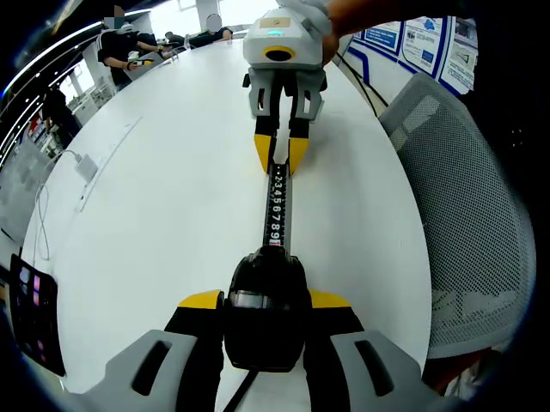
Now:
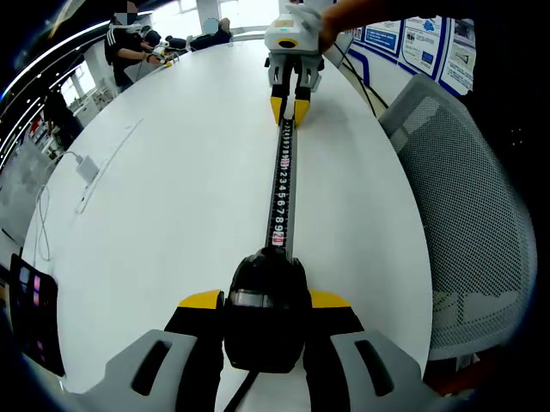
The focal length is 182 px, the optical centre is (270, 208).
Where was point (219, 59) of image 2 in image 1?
[217, 58]
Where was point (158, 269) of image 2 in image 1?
[157, 268]
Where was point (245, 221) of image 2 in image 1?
[243, 221]
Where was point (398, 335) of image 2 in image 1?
[397, 334]
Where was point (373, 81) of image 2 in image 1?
[373, 80]
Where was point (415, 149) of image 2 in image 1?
[415, 148]
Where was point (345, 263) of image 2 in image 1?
[344, 262]
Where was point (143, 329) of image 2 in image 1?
[143, 329]
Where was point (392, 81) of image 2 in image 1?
[392, 80]
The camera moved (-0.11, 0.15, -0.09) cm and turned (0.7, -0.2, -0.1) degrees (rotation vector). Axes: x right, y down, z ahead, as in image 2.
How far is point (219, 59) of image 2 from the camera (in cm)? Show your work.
Match in image 1: (217, 58)
Lens distortion: too large to triangulate
Depth by eye ≈ 64.7 cm
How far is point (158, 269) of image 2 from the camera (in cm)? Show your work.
Match in image 1: (157, 268)
Lens distortion: too large to triangulate
Depth by eye ≈ 17.0 cm
